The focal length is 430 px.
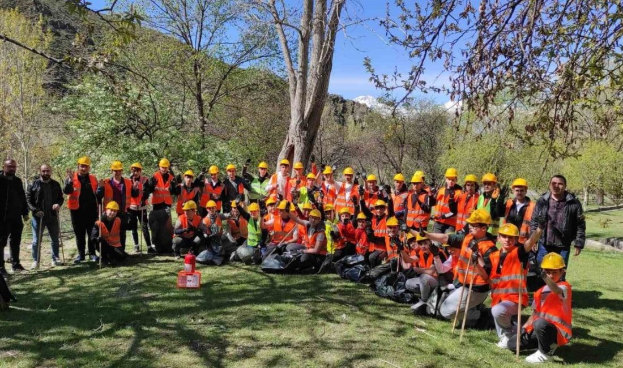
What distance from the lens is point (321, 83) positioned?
396 inches

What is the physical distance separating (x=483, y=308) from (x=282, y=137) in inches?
796

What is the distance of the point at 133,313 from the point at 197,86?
1603cm

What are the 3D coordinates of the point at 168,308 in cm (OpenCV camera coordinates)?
(-188, 164, 570)

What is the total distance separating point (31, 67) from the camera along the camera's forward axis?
2303cm

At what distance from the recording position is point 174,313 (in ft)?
18.1

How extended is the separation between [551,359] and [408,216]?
13.3 ft

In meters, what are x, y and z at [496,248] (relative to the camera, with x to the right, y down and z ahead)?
(2.12, 0.74, 4.96)

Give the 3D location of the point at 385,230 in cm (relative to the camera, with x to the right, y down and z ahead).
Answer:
(130, 81, 762)

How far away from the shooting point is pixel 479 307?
5.41m

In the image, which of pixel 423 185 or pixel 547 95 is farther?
pixel 423 185

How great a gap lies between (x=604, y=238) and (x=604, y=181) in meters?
6.48

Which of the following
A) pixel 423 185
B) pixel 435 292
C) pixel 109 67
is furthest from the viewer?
pixel 423 185

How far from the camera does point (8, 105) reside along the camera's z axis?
73.6ft

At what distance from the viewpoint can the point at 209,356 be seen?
14.2 ft

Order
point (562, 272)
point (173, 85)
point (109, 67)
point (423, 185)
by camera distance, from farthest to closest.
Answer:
point (173, 85) → point (423, 185) → point (109, 67) → point (562, 272)

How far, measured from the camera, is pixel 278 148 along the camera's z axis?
24797 mm

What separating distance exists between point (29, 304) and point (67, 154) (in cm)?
984

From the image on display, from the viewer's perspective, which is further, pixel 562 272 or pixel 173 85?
pixel 173 85

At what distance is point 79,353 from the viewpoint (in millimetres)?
4367

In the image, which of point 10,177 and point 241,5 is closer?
point 10,177

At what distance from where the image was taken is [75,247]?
1047cm

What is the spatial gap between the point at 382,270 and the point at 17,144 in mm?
25726
